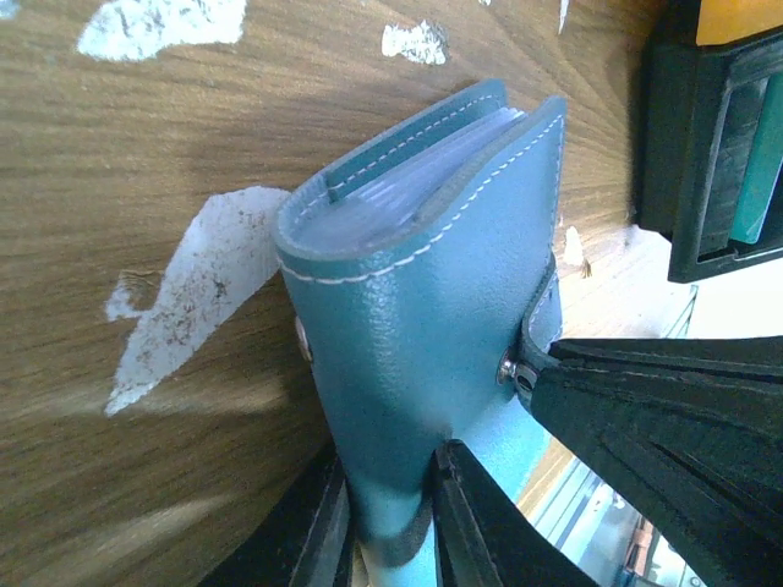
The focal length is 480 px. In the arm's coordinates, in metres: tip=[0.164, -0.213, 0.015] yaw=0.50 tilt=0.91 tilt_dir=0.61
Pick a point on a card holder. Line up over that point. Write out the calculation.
Card holder: at (416, 281)
Spot straight below the gripper: (393, 470)
Gap right in the picture: about -0.014 m (as if seen from straight overhead; perspective puts the point's pixel right of the landing spot)
Gap up in the picture: about 0.047 m
Picture right, in the arm's axes = (cos(yaw), sin(yaw)) = (cos(0.50), sin(0.50)) = (0.878, 0.479)
Picture up, in the arm's axes = (-sin(yaw), cos(yaw)) = (-0.479, 0.878)
Move = gap right * picture right + gap up * picture up = -0.014 * (0.878, 0.479) + 0.047 * (-0.479, 0.878) = (-0.035, 0.035) m
Goal = tip + move = (0.164, -0.213) + (-0.035, 0.035) = (0.129, -0.178) m
Distance to move = sqrt((-0.035)^2 + 0.035^2) = 0.049 m
Lined up already (within 0.02 m)? 0.049 >= 0.02, so no
